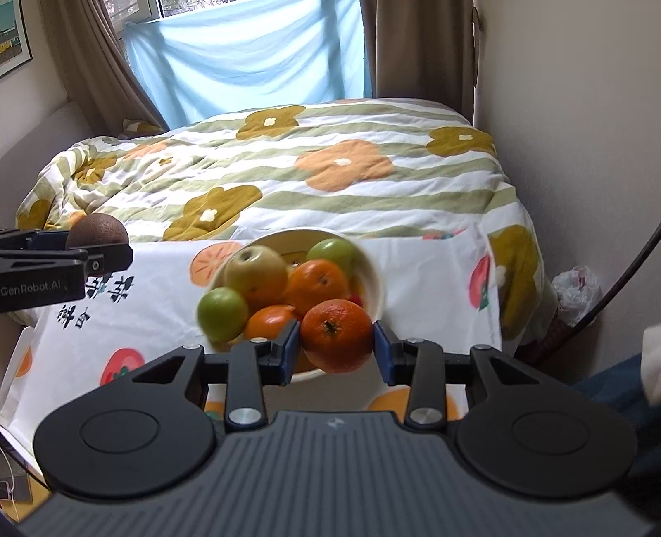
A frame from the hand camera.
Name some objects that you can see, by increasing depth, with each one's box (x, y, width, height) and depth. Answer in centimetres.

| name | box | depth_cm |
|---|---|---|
| green apple | [197, 287, 52, 56] | 27.0 |
| green apple | [224, 245, 64, 65] | 30.7 |
| green apple | [307, 238, 49, 39] | 32.8 |
| fruit bowl | [207, 228, 178, 154] | 38.8 |
| white plastic bag | [552, 266, 49, 61] | 58.5 |
| floral striped bedspread | [17, 99, 533, 241] | 84.7 |
| brown curtain | [361, 0, 118, 121] | 112.1 |
| light blue cloth | [123, 0, 248, 128] | 130.4 |

